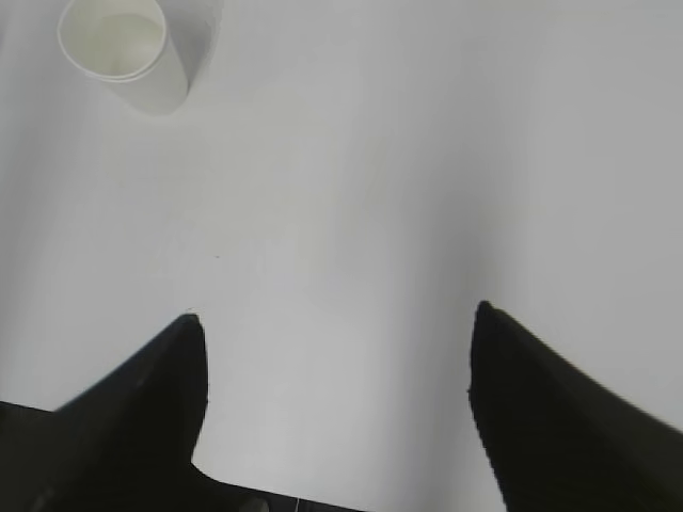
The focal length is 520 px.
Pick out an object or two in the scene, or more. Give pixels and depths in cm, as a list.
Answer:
- cup (123, 53): 45.5 cm

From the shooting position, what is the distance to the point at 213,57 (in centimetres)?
46.8

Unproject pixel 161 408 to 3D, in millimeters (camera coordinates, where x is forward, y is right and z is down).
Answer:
(91, -32, 30)

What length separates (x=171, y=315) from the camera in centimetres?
43.1

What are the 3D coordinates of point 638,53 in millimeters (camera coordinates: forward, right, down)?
(470, 262, -163)

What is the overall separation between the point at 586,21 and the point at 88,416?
520 millimetres

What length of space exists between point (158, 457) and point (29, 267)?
0.42 meters

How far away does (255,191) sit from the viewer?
44.8cm

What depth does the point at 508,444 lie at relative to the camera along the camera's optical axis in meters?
0.10

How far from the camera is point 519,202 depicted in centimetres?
44.8

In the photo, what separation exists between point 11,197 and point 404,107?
345mm

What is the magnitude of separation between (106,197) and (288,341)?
197 millimetres

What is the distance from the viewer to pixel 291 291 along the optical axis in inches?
17.10

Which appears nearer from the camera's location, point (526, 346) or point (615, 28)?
point (526, 346)

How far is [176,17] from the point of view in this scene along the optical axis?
0.47 m

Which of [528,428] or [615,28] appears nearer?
[528,428]

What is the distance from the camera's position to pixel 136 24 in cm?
44.1
